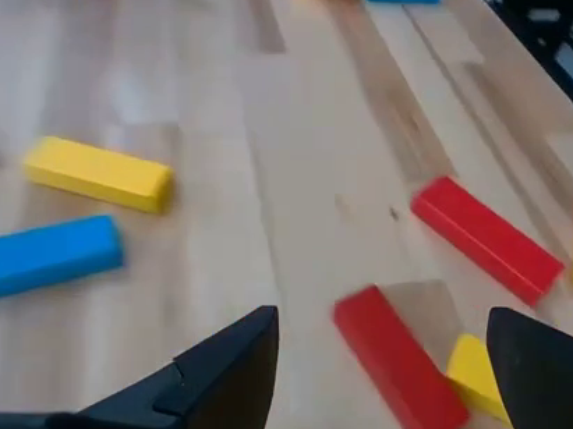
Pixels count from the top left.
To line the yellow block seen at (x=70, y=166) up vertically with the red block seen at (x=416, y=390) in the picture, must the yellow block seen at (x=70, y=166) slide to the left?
No
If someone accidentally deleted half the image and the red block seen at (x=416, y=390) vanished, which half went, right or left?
Right
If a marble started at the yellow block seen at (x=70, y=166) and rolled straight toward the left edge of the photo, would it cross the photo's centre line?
No
